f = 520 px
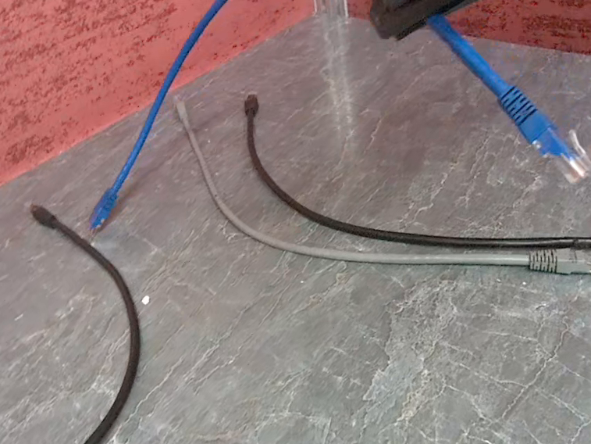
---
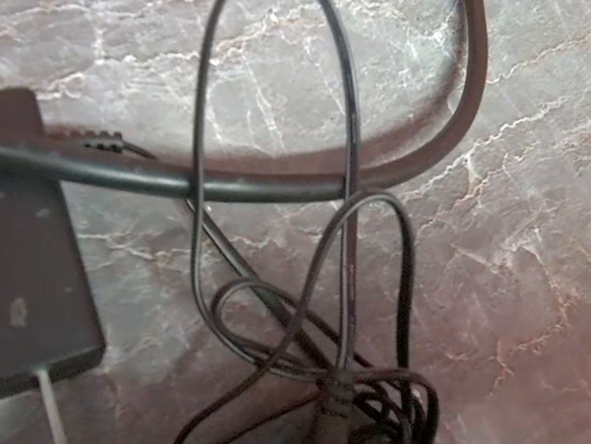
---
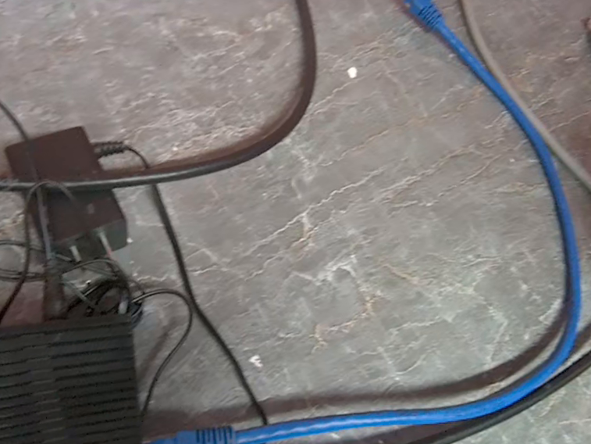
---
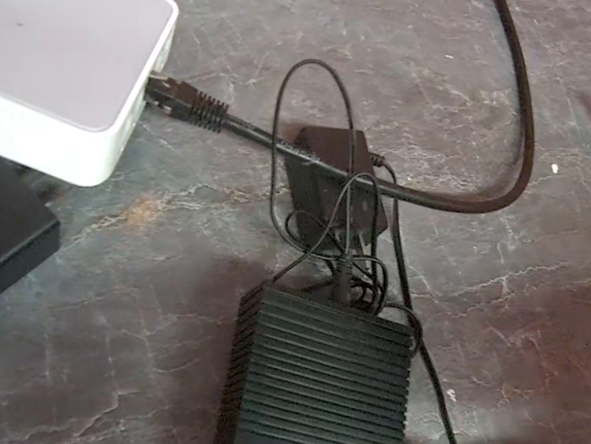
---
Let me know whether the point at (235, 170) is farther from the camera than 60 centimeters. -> No.
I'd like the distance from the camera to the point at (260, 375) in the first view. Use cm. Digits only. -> 30.1
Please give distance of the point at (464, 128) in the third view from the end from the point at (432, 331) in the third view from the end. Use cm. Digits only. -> 6.6
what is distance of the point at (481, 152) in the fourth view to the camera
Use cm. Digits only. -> 33.6
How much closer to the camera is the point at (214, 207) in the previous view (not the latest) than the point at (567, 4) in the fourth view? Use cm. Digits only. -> 19.3
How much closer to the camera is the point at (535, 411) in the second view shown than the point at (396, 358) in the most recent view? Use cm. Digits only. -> 5.2
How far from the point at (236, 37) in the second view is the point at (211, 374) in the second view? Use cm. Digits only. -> 9.0
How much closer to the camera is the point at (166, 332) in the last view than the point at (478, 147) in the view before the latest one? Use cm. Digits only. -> 12.8
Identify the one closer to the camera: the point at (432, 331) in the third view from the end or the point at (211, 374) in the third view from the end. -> point at (211, 374) in the third view from the end
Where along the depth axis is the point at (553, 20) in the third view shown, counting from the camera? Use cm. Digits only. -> 41.5
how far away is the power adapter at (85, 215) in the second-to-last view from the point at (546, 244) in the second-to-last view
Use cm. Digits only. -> 25.5
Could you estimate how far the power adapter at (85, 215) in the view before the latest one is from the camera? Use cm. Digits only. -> 22.2
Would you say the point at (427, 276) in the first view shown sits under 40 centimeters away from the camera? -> Yes.
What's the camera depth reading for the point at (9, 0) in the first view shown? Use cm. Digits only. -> 53.1
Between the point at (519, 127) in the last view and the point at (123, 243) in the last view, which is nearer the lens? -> point at (123, 243) in the last view
